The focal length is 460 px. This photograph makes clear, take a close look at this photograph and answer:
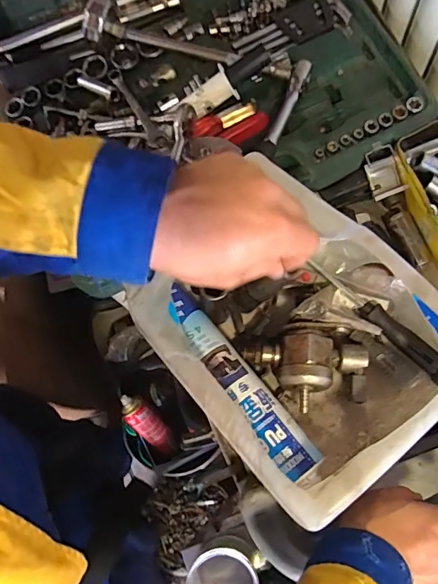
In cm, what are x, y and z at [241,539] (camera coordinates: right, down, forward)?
(3.0, 32.1, 57.0)

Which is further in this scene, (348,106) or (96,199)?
(348,106)

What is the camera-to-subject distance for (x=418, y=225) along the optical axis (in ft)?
2.022

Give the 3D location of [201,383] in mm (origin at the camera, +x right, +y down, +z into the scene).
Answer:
(-13, 73, 363)

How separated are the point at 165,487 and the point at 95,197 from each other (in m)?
1.087

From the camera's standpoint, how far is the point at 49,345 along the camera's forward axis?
110.3cm

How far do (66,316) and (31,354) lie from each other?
0.516 ft

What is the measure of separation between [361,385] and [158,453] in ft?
2.640

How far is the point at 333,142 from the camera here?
62.8 centimetres

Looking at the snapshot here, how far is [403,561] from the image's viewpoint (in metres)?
0.370

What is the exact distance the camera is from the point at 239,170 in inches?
12.68

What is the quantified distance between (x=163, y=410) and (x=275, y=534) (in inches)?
27.30

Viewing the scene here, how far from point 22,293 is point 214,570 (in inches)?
28.05

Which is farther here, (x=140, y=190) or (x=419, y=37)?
(x=419, y=37)

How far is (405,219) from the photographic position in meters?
0.620

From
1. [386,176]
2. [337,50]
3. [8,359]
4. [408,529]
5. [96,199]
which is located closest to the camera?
[96,199]

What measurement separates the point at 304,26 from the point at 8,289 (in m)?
0.724

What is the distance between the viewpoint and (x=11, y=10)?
0.741m

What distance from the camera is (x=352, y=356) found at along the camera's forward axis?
406mm

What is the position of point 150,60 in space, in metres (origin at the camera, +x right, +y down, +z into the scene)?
(-0.093, -0.322, 0.706)

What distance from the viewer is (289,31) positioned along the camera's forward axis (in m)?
0.708

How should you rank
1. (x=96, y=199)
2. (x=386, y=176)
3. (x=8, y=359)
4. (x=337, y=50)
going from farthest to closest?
(x=8, y=359), (x=337, y=50), (x=386, y=176), (x=96, y=199)

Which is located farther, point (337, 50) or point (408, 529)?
point (337, 50)
